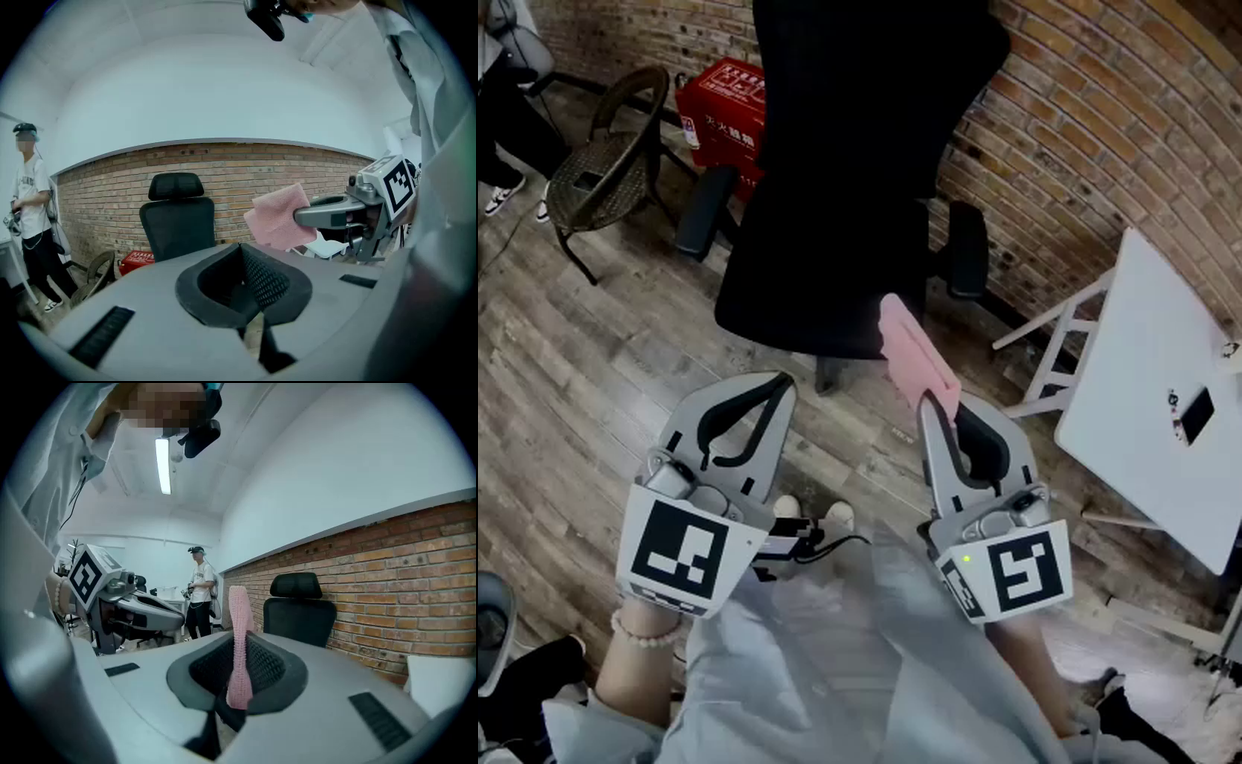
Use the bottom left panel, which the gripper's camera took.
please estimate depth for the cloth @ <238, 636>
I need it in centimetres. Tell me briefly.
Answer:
Looks like 10cm.
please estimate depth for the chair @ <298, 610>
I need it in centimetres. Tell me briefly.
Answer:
Looks like 74cm.
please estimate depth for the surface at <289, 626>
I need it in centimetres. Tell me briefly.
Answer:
Looks like 73cm.
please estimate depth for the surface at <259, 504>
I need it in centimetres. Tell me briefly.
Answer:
Looks like 134cm.
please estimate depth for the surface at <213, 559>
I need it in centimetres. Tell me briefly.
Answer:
Looks like 305cm.
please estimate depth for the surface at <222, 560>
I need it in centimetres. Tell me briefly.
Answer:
Looks like 268cm.
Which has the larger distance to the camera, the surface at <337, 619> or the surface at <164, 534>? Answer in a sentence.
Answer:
I think the surface at <164, 534>.
